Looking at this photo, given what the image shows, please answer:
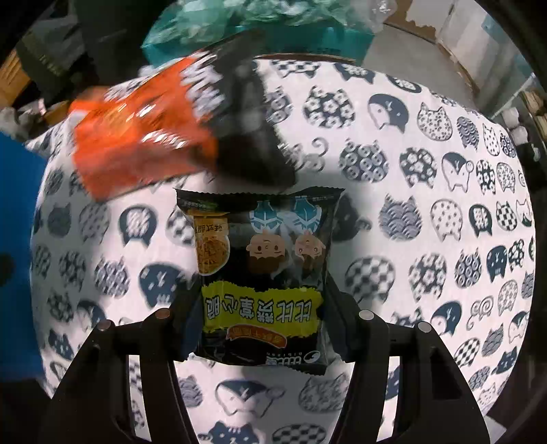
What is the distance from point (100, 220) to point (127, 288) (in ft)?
0.211

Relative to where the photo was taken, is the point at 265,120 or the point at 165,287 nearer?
the point at 265,120

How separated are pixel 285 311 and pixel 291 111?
136 mm

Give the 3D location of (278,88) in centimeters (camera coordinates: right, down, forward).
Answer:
(1.1, -10.4, 14.2)

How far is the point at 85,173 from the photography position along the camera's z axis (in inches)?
3.87

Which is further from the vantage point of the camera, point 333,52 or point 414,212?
point 333,52

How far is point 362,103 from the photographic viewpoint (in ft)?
0.449

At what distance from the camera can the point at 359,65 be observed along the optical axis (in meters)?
0.250

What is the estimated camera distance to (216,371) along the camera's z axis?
11.9 cm

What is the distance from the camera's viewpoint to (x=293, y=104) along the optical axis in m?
0.143

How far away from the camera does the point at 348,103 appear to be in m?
0.138

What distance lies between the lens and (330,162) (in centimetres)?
14.2

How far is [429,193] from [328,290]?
0.407ft

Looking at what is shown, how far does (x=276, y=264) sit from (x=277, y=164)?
58mm

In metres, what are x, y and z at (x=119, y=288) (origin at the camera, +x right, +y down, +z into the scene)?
(-0.115, 0.053, 0.132)

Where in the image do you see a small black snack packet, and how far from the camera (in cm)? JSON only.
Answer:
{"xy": [263, 273], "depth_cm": 9.2}

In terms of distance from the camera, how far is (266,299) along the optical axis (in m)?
0.090

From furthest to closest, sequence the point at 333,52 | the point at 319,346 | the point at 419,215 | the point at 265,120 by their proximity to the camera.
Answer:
the point at 333,52
the point at 419,215
the point at 265,120
the point at 319,346
